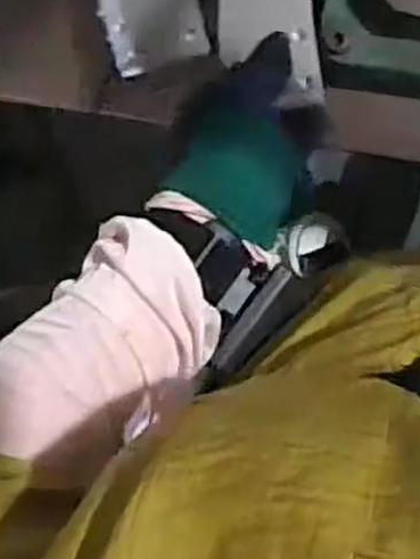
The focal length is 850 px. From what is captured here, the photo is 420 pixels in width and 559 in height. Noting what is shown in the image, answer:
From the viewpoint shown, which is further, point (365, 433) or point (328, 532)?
point (365, 433)

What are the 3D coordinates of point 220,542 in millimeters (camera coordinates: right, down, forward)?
(3, 74, 244)

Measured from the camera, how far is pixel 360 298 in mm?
432

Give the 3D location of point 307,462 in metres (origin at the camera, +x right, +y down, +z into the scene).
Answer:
(0.030, 0.056, 0.263)

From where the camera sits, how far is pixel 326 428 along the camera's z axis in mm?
279

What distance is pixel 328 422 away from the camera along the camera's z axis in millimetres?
282

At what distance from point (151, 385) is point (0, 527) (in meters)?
0.115

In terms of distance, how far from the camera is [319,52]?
53.7 cm

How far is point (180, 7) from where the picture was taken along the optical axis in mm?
535

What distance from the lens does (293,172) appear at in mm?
486

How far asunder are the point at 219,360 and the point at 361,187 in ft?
3.004

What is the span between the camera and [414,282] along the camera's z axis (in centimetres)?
42.2

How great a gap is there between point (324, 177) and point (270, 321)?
897 millimetres

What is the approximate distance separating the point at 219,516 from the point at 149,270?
0.192 meters

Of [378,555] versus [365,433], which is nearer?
[378,555]

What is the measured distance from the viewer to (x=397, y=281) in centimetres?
42.9

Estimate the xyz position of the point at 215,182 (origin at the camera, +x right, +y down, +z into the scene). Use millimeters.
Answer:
(4, -53, 463)

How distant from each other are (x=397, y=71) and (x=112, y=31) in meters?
0.193

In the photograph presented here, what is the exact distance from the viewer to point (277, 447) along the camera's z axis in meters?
0.269

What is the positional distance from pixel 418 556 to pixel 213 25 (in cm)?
40.4
